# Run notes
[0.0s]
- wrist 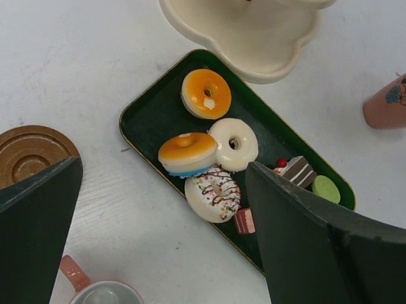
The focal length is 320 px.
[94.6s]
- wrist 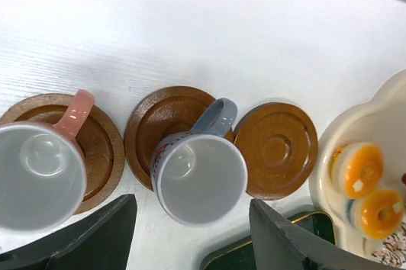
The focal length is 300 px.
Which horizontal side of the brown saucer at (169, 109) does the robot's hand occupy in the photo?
right
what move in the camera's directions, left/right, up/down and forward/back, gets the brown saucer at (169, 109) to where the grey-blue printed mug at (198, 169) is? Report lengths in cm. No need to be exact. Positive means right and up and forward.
[+3, -6, +1]
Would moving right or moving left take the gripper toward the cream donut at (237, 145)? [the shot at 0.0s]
right
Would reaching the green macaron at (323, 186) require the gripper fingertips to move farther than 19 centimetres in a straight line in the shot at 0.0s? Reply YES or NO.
YES.
